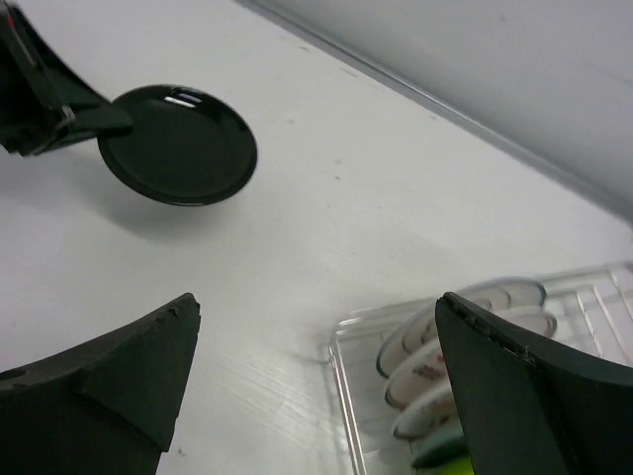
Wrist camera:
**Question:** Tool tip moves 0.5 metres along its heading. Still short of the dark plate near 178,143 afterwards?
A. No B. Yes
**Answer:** A

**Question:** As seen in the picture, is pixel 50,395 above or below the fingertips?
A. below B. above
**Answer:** A

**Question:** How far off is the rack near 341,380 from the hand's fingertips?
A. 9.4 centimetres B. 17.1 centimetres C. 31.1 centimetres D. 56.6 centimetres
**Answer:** C

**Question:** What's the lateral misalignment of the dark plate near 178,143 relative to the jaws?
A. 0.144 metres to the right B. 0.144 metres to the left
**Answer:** B

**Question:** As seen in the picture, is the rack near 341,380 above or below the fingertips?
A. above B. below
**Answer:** B

